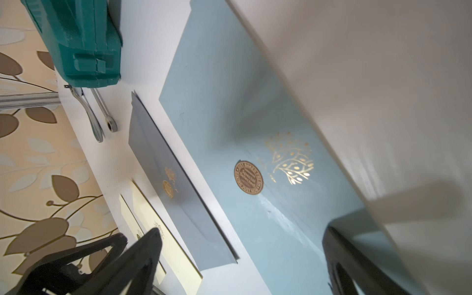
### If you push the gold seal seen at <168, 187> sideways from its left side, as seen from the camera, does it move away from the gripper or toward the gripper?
toward the gripper

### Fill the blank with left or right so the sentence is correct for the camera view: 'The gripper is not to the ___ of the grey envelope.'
left

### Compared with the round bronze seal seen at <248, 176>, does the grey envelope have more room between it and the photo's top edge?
yes

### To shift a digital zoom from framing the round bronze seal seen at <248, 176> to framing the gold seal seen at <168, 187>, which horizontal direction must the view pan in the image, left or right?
left

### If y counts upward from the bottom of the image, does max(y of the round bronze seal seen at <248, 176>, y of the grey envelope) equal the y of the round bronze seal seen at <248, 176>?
yes

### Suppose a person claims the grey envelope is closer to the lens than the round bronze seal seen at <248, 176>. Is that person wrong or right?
wrong

